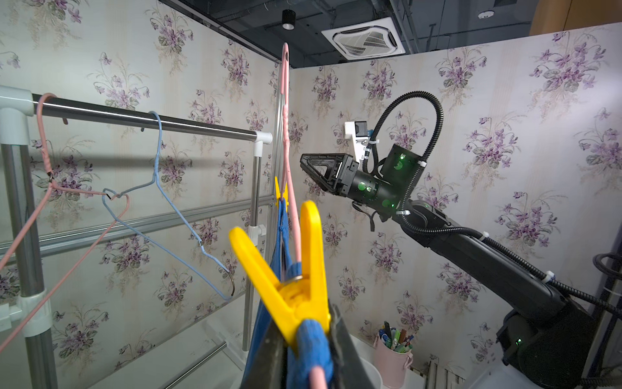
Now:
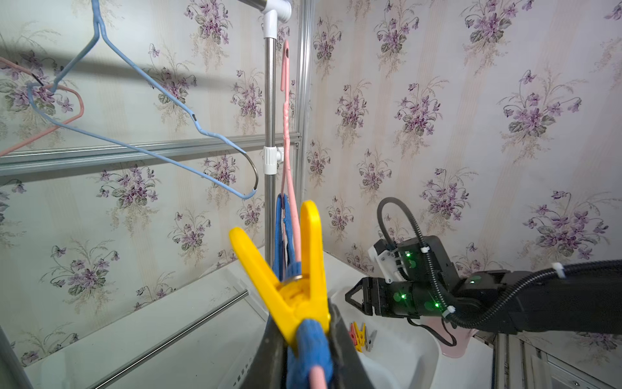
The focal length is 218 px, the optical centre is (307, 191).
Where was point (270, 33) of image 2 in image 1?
[257, 154]
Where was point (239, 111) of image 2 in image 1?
[224, 182]
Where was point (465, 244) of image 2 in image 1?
[402, 291]
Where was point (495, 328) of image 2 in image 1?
moved
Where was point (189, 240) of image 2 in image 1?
[172, 296]
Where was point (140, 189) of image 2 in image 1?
[136, 254]
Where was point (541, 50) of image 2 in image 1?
[433, 161]
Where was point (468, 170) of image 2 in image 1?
[399, 235]
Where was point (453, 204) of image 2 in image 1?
[391, 260]
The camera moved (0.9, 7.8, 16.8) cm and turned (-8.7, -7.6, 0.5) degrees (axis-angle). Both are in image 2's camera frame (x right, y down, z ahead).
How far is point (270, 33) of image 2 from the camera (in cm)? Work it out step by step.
Same point in image 1: (257, 154)
Lens distortion: small, but non-square pixels can throw off triangulation
Depth ≈ 35.5 cm
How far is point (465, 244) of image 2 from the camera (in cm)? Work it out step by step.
Same point in image 1: (402, 291)
Lens distortion: small, but non-square pixels can throw off triangulation
Depth ≈ 60.0 cm
